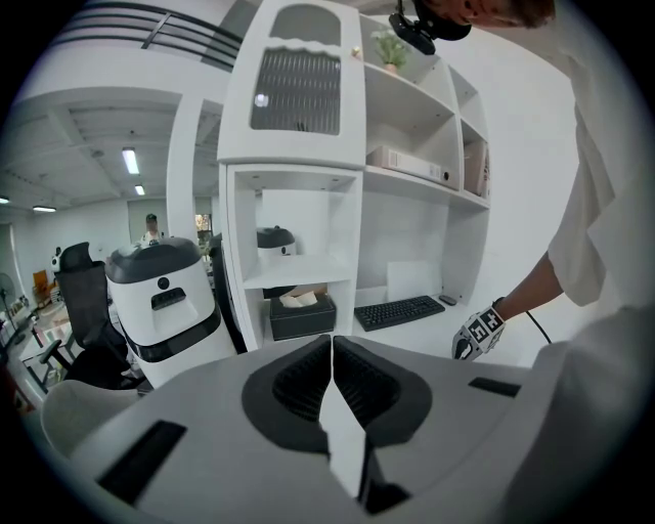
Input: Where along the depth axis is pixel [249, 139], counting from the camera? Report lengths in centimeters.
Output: 22.6
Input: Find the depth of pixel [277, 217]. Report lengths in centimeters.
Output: 157.5
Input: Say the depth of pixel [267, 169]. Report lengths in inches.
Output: 10.5
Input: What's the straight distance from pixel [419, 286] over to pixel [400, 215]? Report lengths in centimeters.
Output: 38.6
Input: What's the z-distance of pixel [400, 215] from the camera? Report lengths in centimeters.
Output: 74.1
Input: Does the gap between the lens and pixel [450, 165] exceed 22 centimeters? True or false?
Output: true
